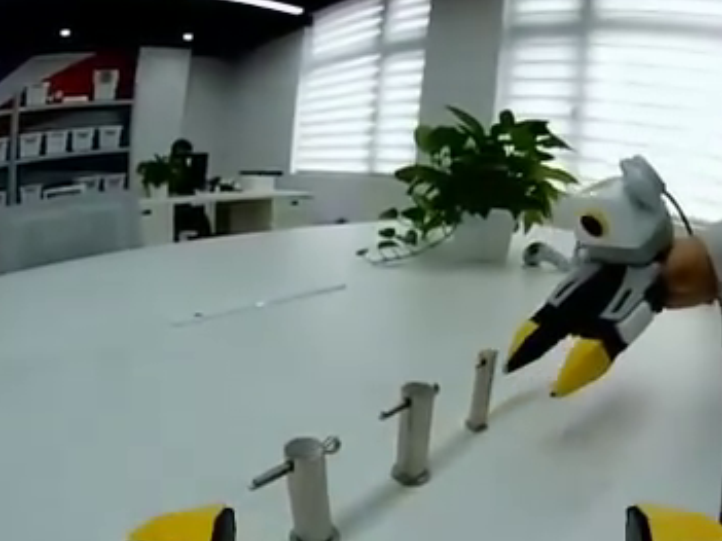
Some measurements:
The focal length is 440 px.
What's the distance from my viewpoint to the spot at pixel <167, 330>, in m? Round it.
0.5m
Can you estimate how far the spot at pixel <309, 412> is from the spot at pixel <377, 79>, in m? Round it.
3.6m
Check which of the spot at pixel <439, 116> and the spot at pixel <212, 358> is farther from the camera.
the spot at pixel <439, 116>
